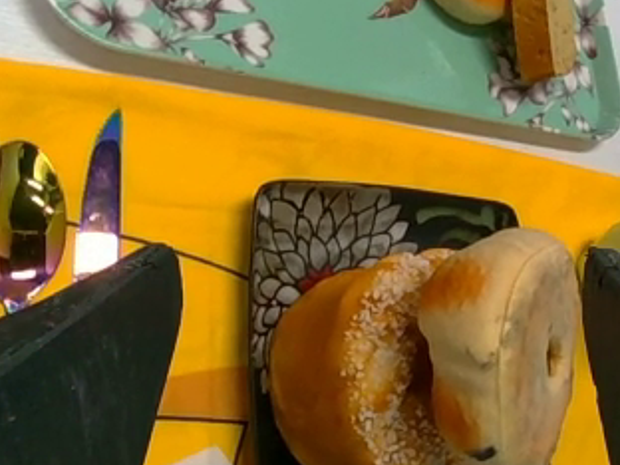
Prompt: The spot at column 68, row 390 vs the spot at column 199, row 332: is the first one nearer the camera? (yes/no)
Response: Yes.

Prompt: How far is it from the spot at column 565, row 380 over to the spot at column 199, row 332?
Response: 17.6 centimeters.

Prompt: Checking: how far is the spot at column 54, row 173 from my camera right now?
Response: 35.3 centimeters.

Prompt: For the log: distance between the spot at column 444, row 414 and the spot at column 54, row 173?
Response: 19.5 centimeters.

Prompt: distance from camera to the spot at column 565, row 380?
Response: 35.6 centimeters.

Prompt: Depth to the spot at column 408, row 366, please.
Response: 34.0 centimeters.

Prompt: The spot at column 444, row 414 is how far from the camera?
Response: 31.1 centimeters.

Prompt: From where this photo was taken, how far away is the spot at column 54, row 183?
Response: 34.9 centimeters.

